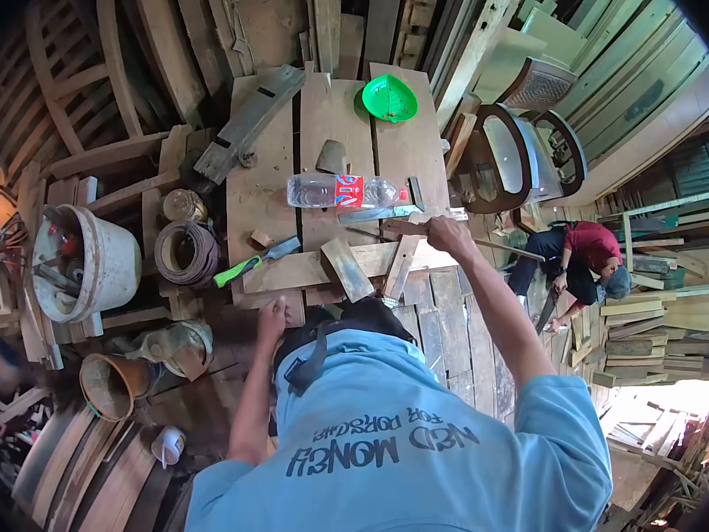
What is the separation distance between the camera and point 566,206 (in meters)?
1.76

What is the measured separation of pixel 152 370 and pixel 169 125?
1041mm

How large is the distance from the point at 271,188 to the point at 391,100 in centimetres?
48.5

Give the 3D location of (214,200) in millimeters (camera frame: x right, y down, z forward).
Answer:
(-436, -206, 753)

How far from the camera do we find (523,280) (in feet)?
4.71

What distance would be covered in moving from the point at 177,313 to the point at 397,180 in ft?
2.77

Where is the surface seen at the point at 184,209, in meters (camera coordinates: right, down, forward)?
(-0.462, -0.156, 0.632)

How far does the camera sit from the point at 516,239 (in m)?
1.60

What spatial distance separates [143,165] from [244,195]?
0.60 m

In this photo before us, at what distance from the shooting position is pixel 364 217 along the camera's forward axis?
2.433ft

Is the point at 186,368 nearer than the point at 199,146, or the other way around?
the point at 199,146

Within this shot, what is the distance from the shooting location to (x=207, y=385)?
4.090 ft

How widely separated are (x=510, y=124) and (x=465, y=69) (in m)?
0.34

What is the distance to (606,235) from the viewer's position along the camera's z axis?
1.08m

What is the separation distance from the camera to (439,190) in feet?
2.61

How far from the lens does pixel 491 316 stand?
402mm

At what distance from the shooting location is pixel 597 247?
3.768 ft

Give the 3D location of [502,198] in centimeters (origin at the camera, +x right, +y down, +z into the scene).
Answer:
(75.9, -34.7, 121.9)

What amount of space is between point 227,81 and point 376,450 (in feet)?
3.44
